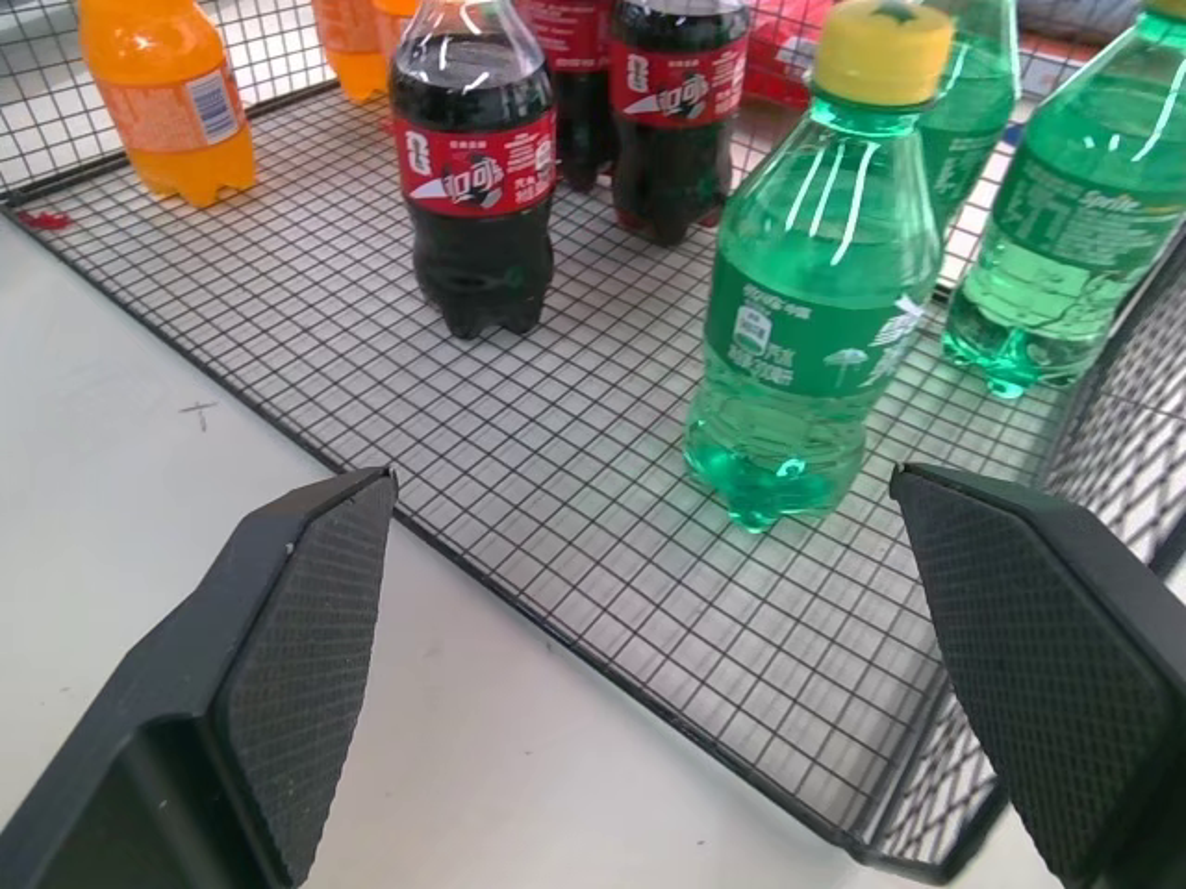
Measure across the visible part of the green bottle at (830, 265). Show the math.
Real span ≈ 6.0 cm
Edges: (722, 226), (927, 301)
Span in the image = √((927 - 722)² + (301 - 226)²) = 218 px
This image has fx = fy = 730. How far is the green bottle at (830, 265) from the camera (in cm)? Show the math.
Depth = focal length · real span / span in the image = 730 · 6.0 / 218 = 20.1 cm
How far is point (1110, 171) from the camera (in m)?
0.24
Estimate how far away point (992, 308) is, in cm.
29.5
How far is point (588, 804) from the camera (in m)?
0.20
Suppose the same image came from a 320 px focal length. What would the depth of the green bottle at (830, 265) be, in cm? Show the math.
Depth = focal length · real span / span in the image = 320 · 6.0 / 218 = 8.8 cm
